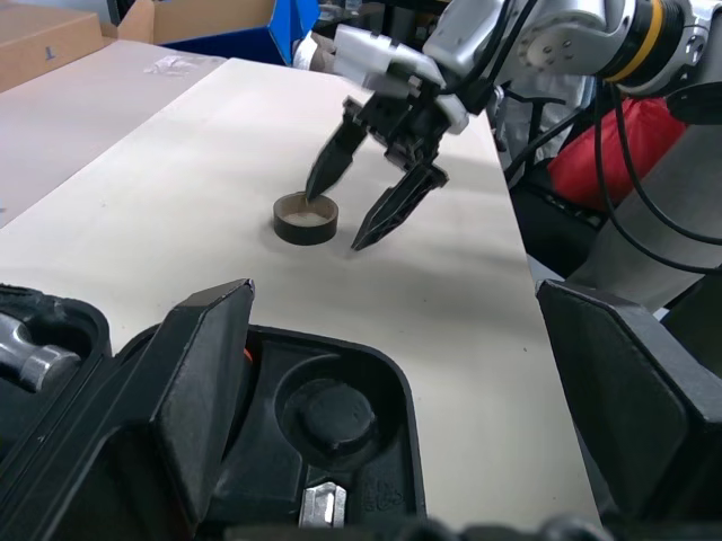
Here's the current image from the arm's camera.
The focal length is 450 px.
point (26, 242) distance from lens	28.9 centimetres.
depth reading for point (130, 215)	32.8 centimetres.
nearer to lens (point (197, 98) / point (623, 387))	Point (623, 387).
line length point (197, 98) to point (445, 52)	36.2 centimetres.
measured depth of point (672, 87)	29.4 centimetres.
